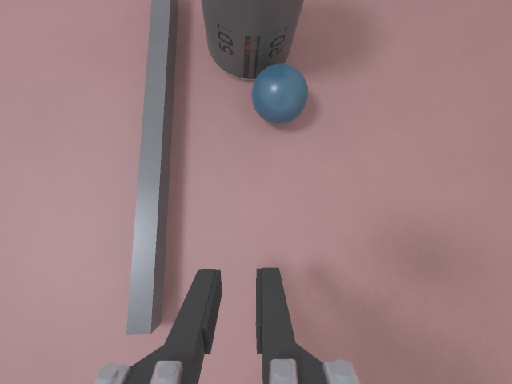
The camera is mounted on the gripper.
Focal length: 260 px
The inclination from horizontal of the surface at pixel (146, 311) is 0 deg.
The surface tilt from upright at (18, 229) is 90 deg.
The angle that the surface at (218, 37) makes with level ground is 90 deg.
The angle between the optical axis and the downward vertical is 12 deg.
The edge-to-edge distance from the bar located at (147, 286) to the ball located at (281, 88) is 58 mm.
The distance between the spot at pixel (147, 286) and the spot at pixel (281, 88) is 144 mm.
